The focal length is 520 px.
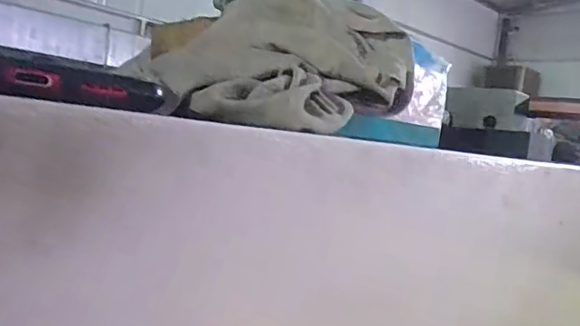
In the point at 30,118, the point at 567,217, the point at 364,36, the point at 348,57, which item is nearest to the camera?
the point at 30,118

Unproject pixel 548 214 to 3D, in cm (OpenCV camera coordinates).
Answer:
(17.0, 3.3, 32.6)

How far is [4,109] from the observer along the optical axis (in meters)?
0.114

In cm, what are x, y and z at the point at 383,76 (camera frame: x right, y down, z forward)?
(4.6, -4.2, 25.0)

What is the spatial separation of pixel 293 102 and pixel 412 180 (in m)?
0.065

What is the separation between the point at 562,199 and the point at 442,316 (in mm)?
146

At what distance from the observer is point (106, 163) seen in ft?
0.436

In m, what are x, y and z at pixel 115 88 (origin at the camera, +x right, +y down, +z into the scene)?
(-0.051, -0.022, 0.161)

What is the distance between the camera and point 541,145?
0.344m

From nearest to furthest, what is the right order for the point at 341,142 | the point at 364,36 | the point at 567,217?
the point at 341,142, the point at 364,36, the point at 567,217

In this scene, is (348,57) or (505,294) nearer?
(348,57)

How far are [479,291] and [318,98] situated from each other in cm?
14.9

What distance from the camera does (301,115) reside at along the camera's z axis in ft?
0.629

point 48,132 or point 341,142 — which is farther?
point 341,142

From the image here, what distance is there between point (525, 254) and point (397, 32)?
0.519 feet

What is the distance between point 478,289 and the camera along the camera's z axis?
0.913ft

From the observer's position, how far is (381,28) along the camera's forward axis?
0.923ft

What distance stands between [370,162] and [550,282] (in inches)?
8.94

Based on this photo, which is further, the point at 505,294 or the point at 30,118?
the point at 505,294

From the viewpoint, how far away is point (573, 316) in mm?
388

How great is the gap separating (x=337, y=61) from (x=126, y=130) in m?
0.134

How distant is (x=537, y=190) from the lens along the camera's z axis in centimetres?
30.7

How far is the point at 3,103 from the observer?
11.4 centimetres
